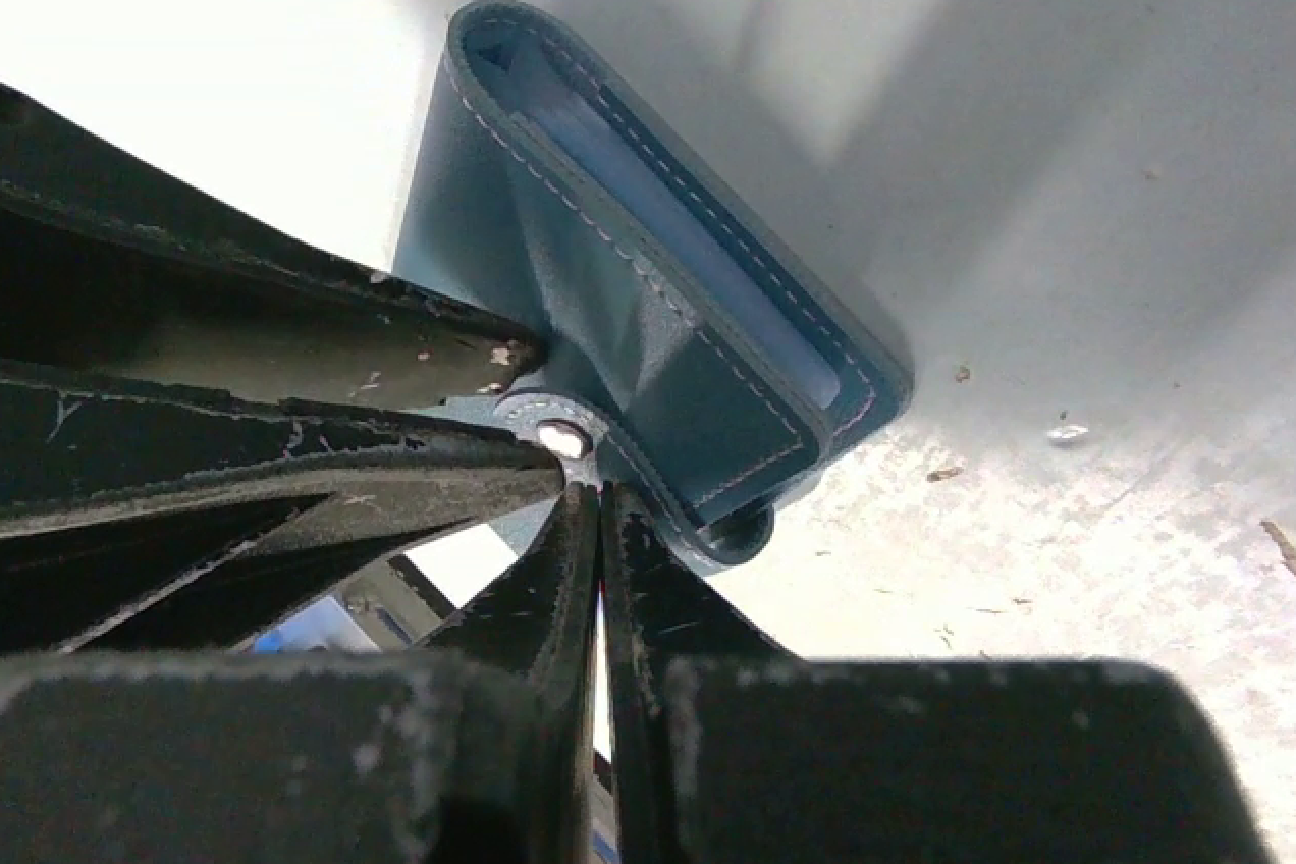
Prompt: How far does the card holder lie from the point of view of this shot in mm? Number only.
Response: 115

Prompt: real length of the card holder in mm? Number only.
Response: 70

